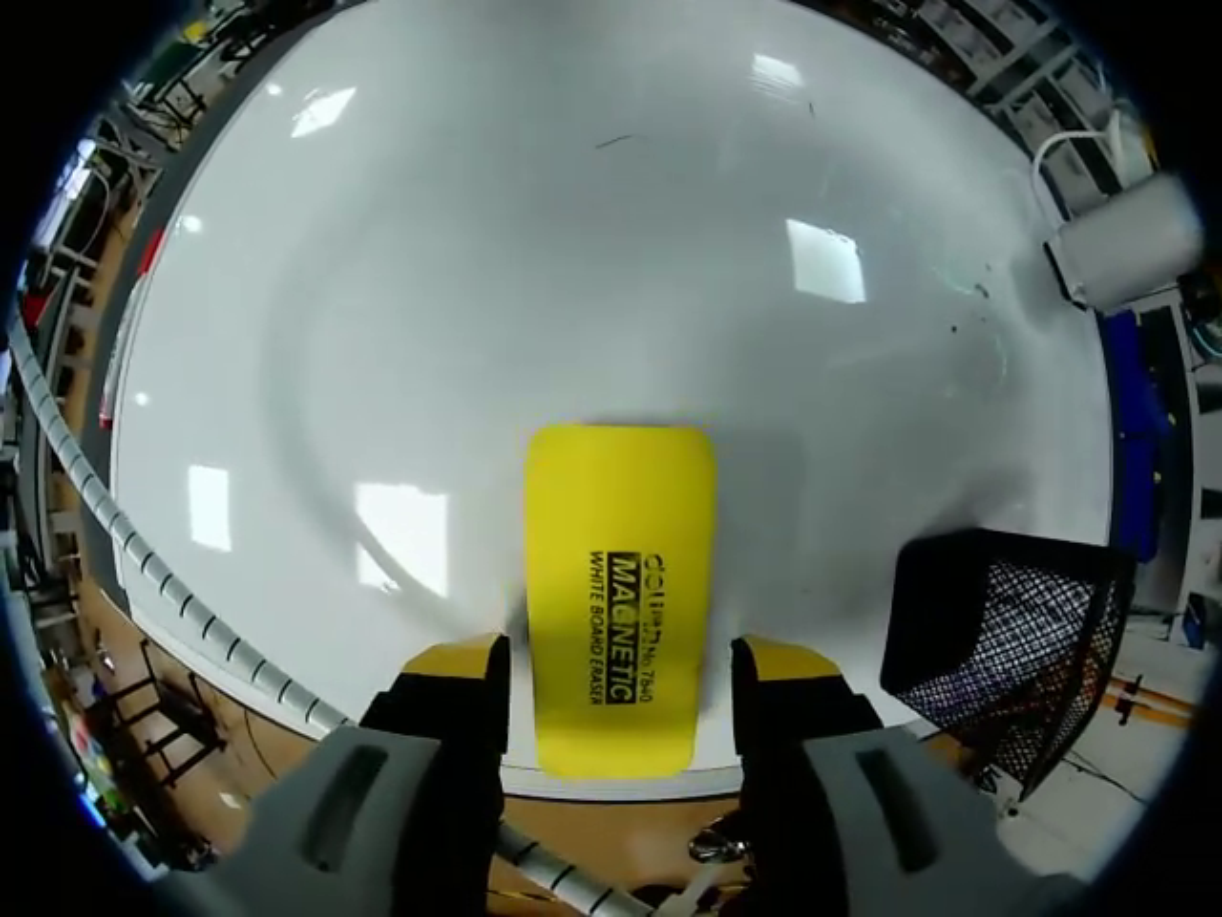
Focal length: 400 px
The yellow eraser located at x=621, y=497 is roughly 5 cm across.
